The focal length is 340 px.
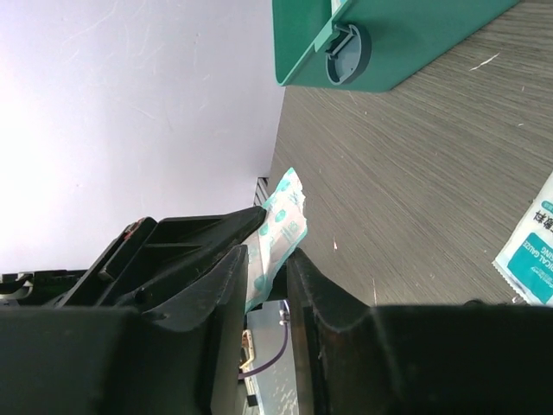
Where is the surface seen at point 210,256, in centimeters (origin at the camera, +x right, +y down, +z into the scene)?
(-3.4, 2.5, 18.8)

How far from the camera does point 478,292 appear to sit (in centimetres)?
26.9

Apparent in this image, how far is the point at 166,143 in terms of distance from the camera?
2.384 ft

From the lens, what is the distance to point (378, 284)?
394mm

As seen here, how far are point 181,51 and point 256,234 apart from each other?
0.557 metres

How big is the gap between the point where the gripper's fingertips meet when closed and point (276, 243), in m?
0.024

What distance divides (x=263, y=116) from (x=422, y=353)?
0.751m

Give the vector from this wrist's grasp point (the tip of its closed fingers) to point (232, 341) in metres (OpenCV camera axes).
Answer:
(-0.008, 0.015, -0.063)

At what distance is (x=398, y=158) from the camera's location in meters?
0.357

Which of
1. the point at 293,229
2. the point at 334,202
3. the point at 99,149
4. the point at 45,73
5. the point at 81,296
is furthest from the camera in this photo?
the point at 99,149

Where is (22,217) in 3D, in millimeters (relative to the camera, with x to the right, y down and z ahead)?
(-552, 13, 742)

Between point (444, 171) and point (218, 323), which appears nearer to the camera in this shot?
point (218, 323)

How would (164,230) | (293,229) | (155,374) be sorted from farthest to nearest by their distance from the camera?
(164,230), (293,229), (155,374)

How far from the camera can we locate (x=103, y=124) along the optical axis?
2.192 feet

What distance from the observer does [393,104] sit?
363 mm

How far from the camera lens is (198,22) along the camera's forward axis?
604 millimetres

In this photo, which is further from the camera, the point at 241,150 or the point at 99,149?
the point at 241,150

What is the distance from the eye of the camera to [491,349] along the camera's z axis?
1.26 inches

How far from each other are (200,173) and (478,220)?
629mm

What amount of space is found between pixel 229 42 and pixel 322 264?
1.461ft

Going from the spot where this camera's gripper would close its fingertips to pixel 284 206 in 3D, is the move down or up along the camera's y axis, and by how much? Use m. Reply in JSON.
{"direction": "up", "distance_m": 0.021}

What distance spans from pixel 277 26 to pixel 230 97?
361 mm

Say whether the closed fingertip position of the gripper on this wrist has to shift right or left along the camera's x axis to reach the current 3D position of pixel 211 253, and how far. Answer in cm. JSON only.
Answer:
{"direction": "left", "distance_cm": 3.1}

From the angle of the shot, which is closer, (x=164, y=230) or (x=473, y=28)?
(x=164, y=230)

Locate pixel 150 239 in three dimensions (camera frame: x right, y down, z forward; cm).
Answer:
(-7.8, 1.8, 21.9)

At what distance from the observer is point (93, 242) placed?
2.725 ft

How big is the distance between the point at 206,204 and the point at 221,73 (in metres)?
0.322
